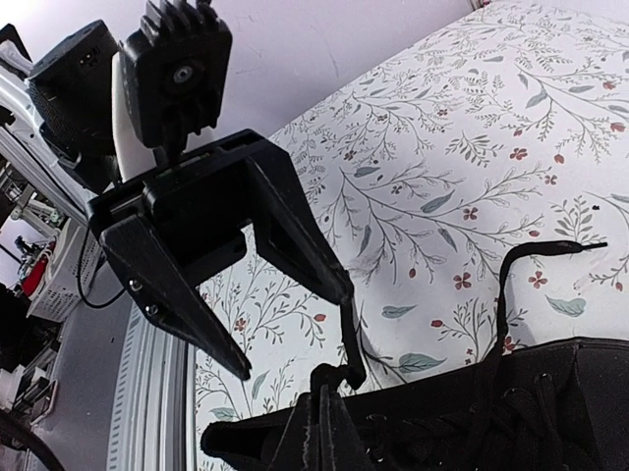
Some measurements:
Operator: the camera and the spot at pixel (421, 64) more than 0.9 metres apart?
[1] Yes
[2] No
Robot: 2
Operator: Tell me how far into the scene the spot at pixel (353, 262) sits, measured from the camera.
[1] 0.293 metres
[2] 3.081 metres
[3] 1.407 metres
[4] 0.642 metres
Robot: 1
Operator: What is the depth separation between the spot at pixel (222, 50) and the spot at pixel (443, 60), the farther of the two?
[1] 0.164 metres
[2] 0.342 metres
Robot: 2
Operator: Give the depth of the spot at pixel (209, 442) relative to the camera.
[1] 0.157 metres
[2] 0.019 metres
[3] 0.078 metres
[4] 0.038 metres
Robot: 1
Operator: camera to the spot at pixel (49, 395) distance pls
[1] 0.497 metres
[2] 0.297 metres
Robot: 1
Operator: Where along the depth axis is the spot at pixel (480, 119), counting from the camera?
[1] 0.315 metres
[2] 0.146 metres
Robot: 1
